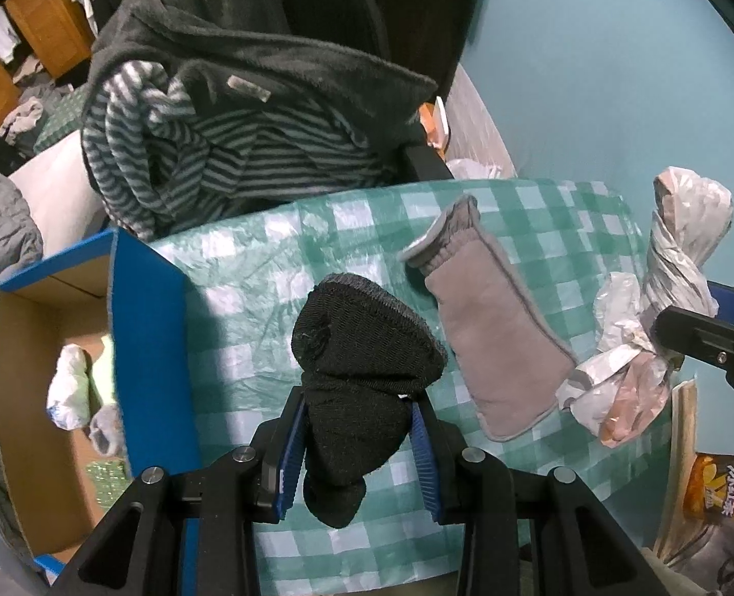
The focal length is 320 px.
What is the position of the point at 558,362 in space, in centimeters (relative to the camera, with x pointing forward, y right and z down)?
(24.6, 17.6, 5.7)

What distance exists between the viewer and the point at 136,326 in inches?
7.05

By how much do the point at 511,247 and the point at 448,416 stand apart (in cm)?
18.1

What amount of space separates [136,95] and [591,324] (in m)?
0.590

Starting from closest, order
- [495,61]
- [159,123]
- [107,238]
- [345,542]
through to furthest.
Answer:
[107,238]
[345,542]
[159,123]
[495,61]

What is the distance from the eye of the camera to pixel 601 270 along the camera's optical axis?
0.300 meters

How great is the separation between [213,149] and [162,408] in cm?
40.2

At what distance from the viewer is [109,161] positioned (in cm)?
29.7

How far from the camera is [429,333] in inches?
3.82

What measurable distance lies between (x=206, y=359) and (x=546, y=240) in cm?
37.3

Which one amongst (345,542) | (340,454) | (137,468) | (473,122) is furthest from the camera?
(473,122)

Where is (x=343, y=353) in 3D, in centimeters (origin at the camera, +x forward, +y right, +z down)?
(9.4, -0.7, 1.7)

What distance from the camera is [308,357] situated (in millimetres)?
101

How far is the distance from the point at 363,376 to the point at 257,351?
0.192 meters

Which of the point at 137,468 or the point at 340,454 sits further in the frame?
the point at 137,468

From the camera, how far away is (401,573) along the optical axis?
0.210 metres

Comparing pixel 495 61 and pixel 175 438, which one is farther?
pixel 495 61

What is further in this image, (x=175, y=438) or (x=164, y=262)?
(x=164, y=262)

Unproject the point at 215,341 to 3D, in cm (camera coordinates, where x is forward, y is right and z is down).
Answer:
(26.2, -13.9, 3.9)

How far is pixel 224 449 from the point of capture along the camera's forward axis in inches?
9.32

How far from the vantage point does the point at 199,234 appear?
289 millimetres

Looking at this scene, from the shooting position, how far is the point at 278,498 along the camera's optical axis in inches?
2.49

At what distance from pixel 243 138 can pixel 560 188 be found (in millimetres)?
444
